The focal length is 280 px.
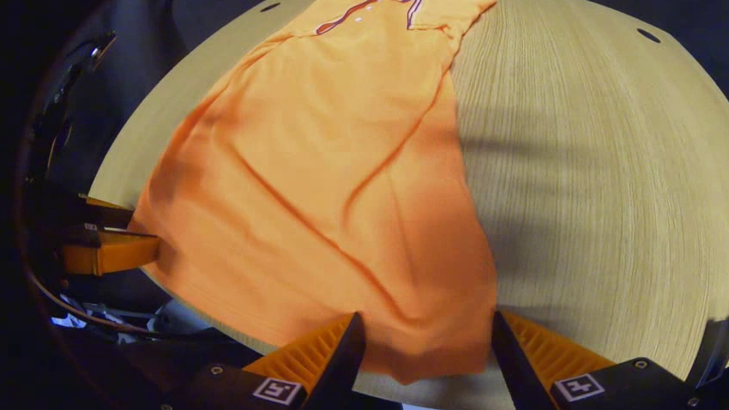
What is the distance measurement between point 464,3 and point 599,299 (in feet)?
1.37

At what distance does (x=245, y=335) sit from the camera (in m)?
0.17

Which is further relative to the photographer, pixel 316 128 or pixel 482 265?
pixel 316 128

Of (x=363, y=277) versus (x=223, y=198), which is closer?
(x=363, y=277)

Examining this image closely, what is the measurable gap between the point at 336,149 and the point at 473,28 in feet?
0.80

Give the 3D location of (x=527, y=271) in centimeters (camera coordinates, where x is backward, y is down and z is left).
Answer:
(-13.5, 4.5, -9.3)

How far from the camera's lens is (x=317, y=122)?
213mm

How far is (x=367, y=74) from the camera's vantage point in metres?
0.23

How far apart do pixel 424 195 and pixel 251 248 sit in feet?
0.41

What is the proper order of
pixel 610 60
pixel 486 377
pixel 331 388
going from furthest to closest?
pixel 610 60 > pixel 486 377 > pixel 331 388

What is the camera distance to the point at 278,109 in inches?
9.16

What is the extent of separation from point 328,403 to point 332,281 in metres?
0.09

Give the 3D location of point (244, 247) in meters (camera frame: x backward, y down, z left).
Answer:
(-0.181, 0.033, 0.087)

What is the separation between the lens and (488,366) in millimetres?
122

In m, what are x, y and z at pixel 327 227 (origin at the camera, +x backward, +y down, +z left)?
(-0.173, 0.016, 0.024)

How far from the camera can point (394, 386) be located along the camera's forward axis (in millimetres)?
132

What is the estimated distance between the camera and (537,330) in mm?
102

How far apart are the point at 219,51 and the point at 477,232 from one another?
55.9cm

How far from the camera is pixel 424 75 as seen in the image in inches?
8.22

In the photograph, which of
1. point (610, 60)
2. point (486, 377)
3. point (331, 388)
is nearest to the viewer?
point (331, 388)

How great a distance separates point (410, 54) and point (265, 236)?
22.3 cm

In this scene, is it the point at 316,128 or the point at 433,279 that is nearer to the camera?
the point at 433,279

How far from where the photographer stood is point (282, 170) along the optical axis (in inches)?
7.87
